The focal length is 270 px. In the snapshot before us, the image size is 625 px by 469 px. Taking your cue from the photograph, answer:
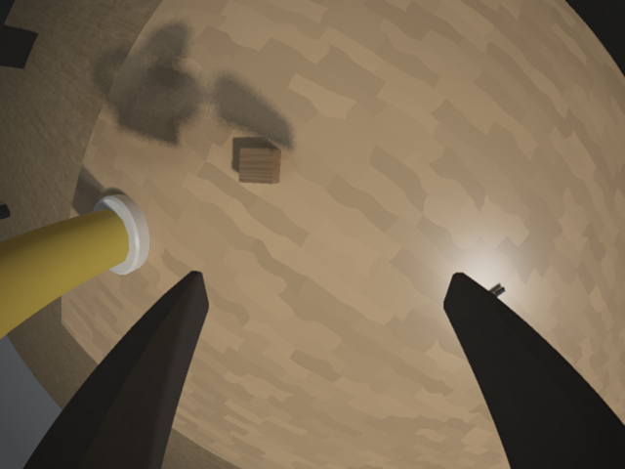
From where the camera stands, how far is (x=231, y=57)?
0.646 ft

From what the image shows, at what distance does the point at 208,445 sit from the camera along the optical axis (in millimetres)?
338

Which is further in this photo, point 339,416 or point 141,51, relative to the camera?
point 339,416

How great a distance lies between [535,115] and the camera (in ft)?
0.553

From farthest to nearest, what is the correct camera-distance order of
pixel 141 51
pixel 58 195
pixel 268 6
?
pixel 58 195 → pixel 141 51 → pixel 268 6

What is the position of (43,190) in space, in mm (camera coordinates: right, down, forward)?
(-1704, -281, 1063)

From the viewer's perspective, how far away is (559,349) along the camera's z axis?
0.703 feet

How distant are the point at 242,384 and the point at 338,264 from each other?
19.5cm

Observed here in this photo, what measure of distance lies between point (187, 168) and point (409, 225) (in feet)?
0.671

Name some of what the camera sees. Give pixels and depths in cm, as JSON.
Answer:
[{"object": "block", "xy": [260, 165], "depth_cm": 19.5}]

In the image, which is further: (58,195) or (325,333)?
(58,195)

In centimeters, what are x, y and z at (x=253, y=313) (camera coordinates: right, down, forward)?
(-5.8, 7.7, 25.2)

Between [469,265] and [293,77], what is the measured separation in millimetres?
223

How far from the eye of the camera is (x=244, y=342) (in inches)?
10.34

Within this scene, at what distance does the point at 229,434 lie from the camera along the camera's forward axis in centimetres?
31.6

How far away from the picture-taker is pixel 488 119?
17.9cm

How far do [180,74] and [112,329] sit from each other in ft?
1.158

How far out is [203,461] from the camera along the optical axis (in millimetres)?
1430
